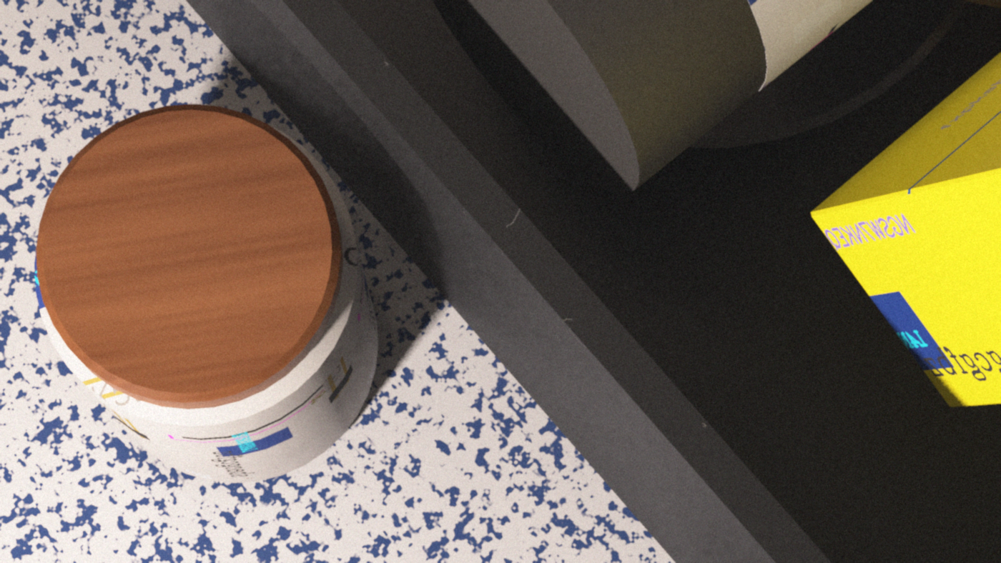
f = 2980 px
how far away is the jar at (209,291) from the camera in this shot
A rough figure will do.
0.72 metres
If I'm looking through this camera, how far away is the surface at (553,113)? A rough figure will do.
0.72 metres
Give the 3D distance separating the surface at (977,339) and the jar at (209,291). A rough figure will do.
0.18 metres
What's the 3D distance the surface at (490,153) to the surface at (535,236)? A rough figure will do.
0.18 metres
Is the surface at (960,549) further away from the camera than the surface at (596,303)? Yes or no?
yes
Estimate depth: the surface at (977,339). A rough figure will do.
0.69 metres
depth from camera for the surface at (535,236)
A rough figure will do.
0.69 metres
